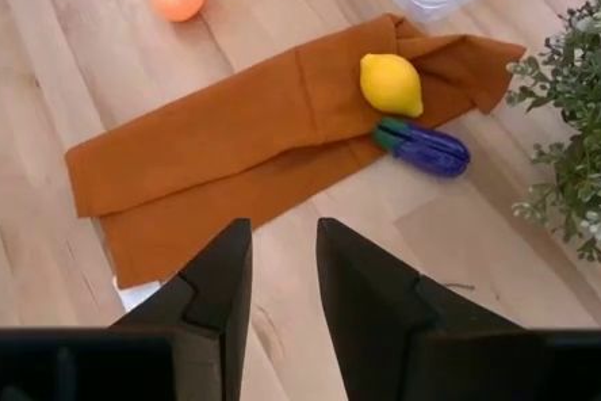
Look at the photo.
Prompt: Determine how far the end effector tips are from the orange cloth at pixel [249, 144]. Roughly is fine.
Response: ~28 centimeters.

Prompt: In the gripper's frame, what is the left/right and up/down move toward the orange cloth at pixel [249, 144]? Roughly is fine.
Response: Left: 1 centimeter, then down: 6 centimeters.

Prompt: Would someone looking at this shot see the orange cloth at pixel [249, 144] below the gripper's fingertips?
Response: No.

